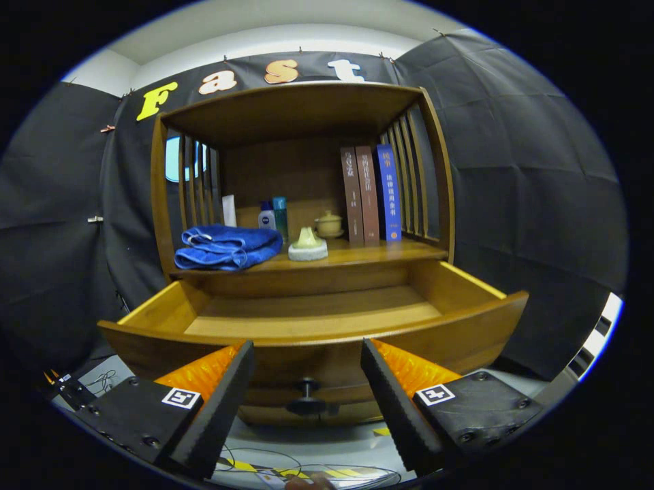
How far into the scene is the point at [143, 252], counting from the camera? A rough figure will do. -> Approx. 930 mm
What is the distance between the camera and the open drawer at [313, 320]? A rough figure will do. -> Approx. 386 mm
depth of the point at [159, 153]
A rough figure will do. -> Approx. 309 mm
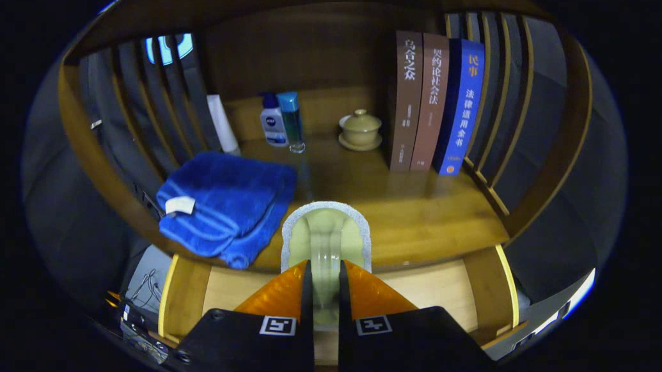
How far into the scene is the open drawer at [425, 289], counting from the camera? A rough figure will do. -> Approx. 287 mm
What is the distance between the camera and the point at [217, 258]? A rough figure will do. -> Approx. 231 mm
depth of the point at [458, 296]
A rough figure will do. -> Approx. 259 mm
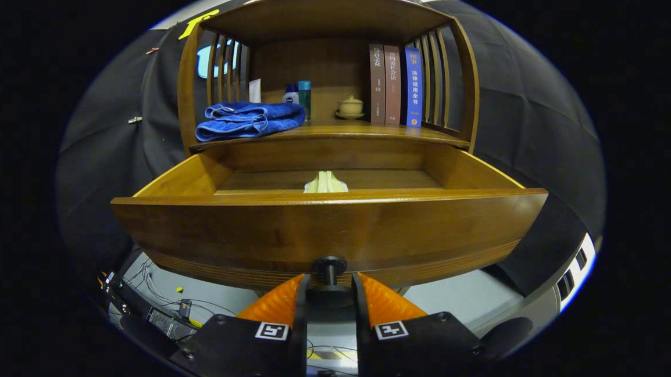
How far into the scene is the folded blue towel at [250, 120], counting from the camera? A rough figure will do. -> Approx. 278 mm
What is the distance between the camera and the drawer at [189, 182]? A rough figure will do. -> Approx. 262 mm
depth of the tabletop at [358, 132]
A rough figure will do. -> Approx. 291 mm
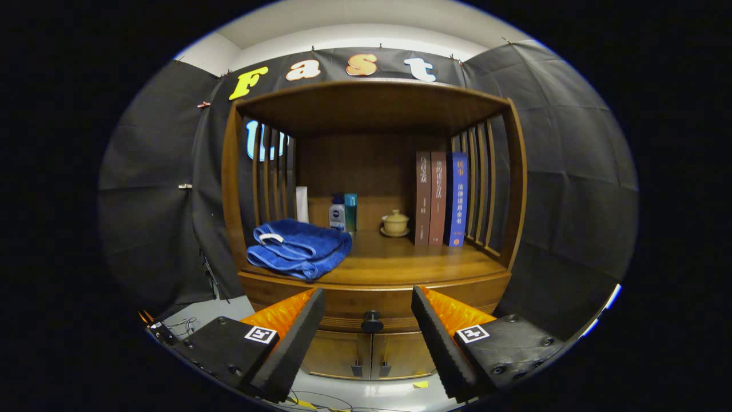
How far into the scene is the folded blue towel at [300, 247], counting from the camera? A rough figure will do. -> Approx. 329 mm
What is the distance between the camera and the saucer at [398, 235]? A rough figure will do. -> Approx. 529 mm
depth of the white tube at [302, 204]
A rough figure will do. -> Approx. 545 mm
